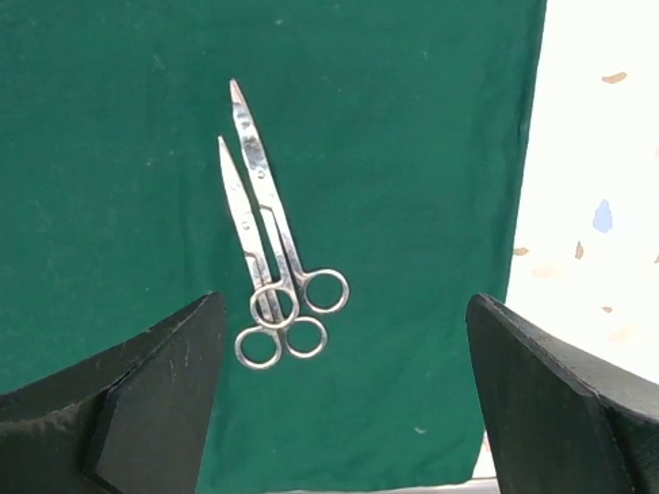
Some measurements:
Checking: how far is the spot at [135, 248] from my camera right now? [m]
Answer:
That's 0.285 m.
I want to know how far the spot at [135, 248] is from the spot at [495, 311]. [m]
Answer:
Looks like 0.213 m.
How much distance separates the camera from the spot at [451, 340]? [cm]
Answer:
31.7 cm or so.
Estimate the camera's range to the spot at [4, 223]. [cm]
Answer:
Depth: 27.6 cm.
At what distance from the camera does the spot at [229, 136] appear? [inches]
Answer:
Close to 10.5 in.
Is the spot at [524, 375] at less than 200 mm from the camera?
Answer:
yes
